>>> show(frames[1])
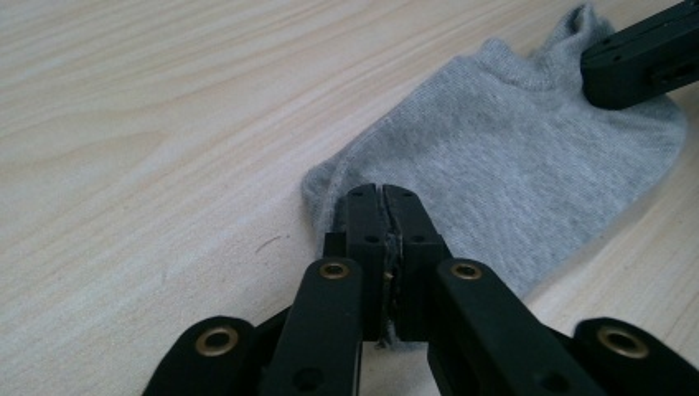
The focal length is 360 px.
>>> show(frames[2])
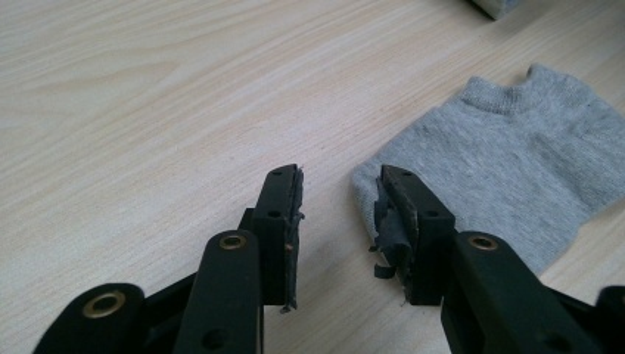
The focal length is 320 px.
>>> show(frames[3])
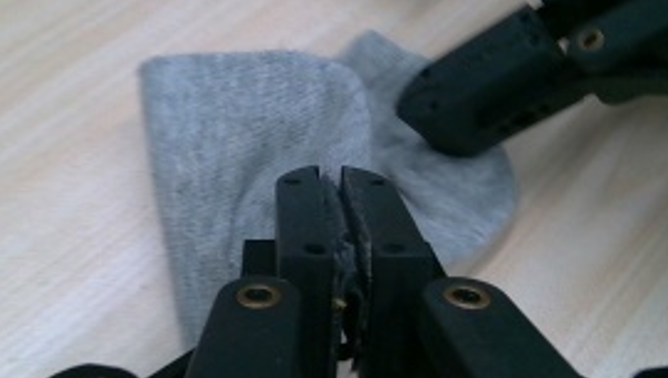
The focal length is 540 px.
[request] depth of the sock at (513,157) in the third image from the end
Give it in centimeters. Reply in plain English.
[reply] Looks like 12.3 cm.
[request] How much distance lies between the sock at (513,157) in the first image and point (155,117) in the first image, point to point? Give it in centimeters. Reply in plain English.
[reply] It's about 13.1 cm.
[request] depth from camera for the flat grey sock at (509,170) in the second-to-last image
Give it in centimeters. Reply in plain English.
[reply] I'd say 14.7 cm.
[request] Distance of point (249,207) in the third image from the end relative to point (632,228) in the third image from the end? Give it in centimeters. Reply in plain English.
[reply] Around 13.9 cm, point to point.
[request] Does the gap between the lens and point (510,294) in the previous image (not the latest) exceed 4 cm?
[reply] yes
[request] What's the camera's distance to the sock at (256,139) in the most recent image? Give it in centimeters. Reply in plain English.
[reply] Close to 13.7 cm.
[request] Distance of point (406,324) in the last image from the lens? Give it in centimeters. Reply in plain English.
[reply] Estimated at 7.5 cm.
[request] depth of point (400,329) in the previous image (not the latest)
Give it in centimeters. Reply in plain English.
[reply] Roughly 11.2 cm from the viewpoint.
